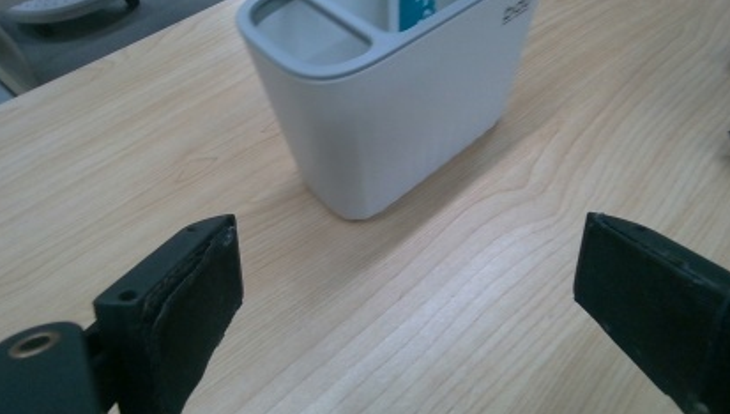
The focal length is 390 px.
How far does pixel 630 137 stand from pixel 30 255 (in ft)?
1.307

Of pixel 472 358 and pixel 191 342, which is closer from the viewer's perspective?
pixel 191 342

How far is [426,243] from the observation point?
22.5 cm

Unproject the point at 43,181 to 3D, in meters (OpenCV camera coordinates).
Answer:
(-0.232, -0.019, 0.275)

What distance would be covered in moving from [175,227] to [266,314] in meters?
0.089

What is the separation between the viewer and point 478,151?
0.257 metres

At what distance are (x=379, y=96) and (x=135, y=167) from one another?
8.22 inches

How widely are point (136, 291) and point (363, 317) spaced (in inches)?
6.10

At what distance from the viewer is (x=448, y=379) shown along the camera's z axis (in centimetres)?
18.5

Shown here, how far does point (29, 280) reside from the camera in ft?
0.768

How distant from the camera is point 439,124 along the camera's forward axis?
207 millimetres

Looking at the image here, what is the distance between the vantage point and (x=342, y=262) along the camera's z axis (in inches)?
8.79

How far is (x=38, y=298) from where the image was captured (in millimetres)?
228

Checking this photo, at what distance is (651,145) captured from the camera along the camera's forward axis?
0.249 m

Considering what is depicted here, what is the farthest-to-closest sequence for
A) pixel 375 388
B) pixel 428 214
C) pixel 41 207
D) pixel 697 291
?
pixel 41 207 → pixel 428 214 → pixel 375 388 → pixel 697 291

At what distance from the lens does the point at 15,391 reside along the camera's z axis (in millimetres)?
49

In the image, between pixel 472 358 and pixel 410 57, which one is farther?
pixel 472 358

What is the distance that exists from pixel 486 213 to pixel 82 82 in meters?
0.355

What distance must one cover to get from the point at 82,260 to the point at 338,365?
176 millimetres

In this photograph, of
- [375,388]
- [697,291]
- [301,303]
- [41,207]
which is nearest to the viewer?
[697,291]

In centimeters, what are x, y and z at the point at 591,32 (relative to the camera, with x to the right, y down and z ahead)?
(18.8, -14.5, 31.7)

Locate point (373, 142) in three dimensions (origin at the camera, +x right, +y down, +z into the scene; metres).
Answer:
(0.004, -0.030, 0.179)

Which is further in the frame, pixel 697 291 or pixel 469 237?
pixel 469 237
